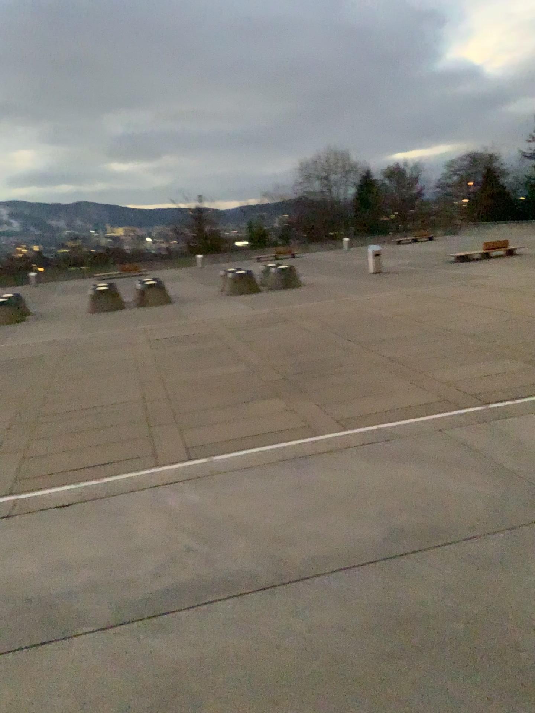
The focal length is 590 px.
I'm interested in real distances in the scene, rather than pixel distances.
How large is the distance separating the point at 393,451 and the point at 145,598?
6.79 ft

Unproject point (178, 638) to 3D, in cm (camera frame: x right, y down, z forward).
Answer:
(-36, 118, 241)

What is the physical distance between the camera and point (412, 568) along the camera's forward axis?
271cm

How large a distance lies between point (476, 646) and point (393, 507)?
44.8 inches

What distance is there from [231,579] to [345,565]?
541 millimetres

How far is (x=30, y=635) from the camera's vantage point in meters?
2.53

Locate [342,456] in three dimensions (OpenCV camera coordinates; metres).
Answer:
(0.54, 0.76, 4.16)

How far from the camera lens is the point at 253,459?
4.27 meters

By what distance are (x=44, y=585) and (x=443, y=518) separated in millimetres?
2045

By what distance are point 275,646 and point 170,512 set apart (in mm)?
1391

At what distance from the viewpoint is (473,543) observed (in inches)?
113

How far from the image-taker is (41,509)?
375 centimetres

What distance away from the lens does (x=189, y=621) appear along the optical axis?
251 cm

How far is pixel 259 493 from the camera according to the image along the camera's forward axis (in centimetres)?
369

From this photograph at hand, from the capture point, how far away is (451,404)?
16.1ft

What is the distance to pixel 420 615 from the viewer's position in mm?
2393

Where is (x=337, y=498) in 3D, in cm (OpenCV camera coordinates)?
(42, 89, 350)
